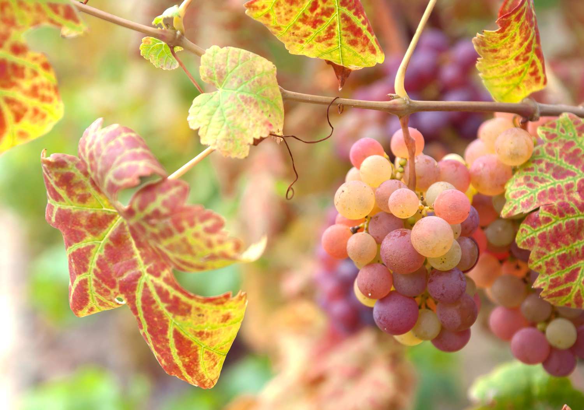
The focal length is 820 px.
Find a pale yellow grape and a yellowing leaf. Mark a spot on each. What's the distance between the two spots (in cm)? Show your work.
Pale yellow grape: at (514, 146), depth ≈ 29.9 cm
Yellowing leaf: at (142, 249), depth ≈ 28.6 cm
Offset across the image ≈ 13.8 cm
Depth offset = 29.9 − 28.6 = 1.3 cm
Straight-line distance = √(offset across the image² + depth offset²) = √(13.8² + 1.3²) = 13.9 cm
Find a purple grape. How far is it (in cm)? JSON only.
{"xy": [395, 313], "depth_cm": 29.0}
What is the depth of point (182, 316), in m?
0.283
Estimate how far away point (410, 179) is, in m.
0.298
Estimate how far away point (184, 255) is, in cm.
25.5
